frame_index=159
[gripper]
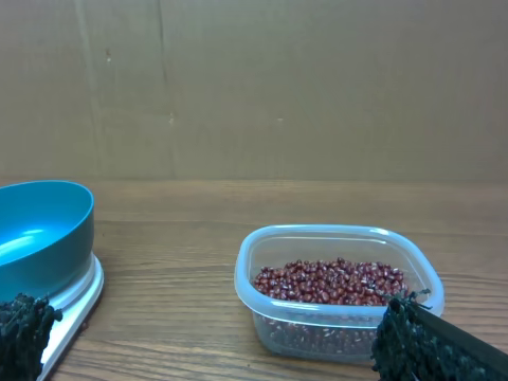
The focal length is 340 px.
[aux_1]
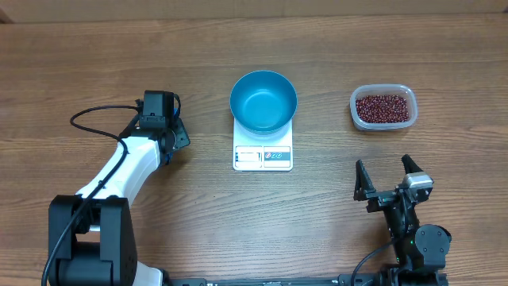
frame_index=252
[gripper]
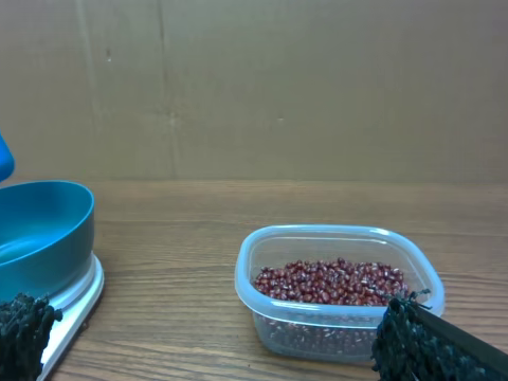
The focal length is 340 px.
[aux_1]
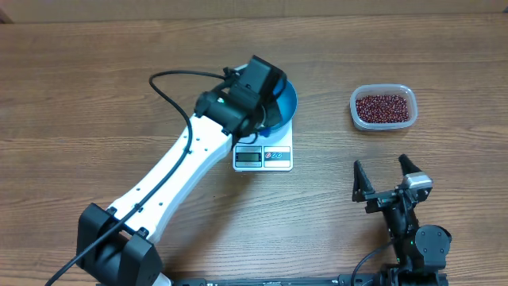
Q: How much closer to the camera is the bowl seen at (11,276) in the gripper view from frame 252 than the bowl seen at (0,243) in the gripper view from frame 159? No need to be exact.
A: 111 mm
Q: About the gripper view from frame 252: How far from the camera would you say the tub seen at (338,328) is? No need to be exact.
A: 254 mm
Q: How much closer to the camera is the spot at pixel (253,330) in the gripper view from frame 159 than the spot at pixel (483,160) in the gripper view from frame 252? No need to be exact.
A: 283 mm
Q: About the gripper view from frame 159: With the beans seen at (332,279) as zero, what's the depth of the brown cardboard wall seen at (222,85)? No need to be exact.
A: 259 mm
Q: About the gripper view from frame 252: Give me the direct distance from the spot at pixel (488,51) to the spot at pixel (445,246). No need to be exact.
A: 306 mm
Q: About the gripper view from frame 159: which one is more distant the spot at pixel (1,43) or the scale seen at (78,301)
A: The spot at pixel (1,43)
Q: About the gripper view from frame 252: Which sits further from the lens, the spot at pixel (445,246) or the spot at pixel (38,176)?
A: The spot at pixel (38,176)
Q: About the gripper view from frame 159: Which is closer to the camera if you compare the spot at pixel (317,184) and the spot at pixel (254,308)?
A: The spot at pixel (254,308)
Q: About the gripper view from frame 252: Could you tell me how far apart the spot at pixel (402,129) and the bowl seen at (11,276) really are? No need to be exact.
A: 576 mm
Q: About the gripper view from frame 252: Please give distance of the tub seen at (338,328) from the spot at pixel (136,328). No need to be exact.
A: 188 mm
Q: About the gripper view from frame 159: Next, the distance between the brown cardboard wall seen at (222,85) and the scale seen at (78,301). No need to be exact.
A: 400 mm
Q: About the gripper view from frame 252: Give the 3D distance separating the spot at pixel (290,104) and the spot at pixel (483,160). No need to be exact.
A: 332 mm
